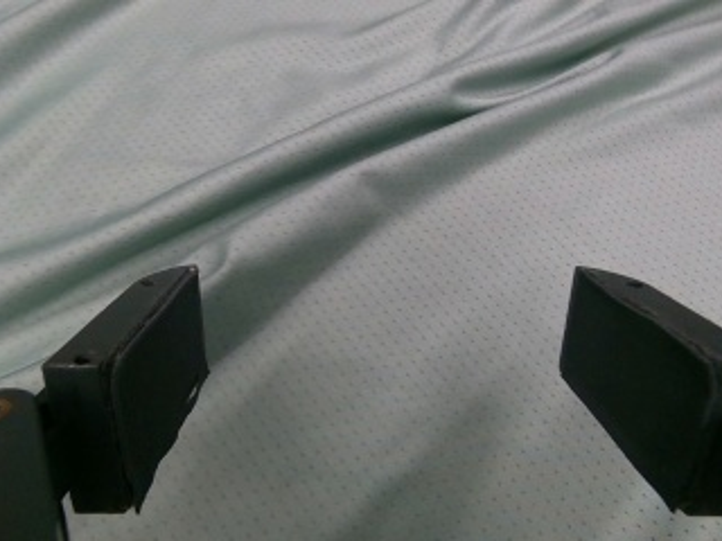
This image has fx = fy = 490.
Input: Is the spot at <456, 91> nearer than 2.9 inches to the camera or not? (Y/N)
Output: N
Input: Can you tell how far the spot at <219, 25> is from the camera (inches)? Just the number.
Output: 6.7
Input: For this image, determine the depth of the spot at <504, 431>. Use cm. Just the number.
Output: 11.8
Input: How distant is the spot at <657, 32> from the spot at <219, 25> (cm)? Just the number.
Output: 16.3
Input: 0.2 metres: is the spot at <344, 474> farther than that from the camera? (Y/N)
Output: N
